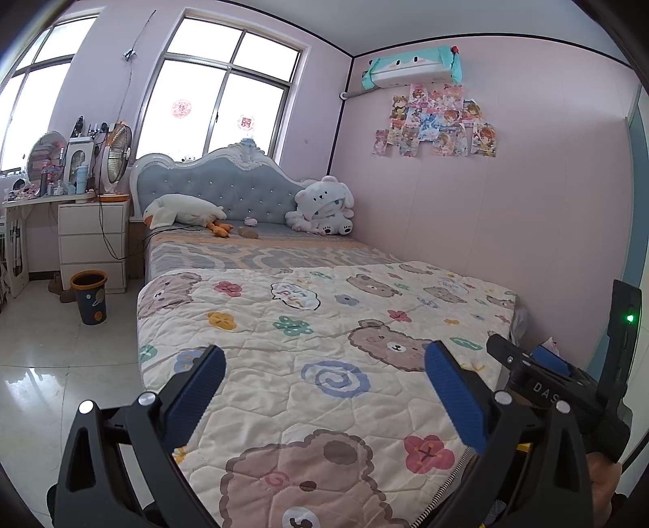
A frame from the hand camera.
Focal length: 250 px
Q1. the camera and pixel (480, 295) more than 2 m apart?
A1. No

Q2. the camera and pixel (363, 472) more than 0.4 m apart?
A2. No

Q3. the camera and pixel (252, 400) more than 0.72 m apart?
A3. No

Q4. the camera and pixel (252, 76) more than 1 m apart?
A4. Yes

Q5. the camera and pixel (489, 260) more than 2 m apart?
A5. No

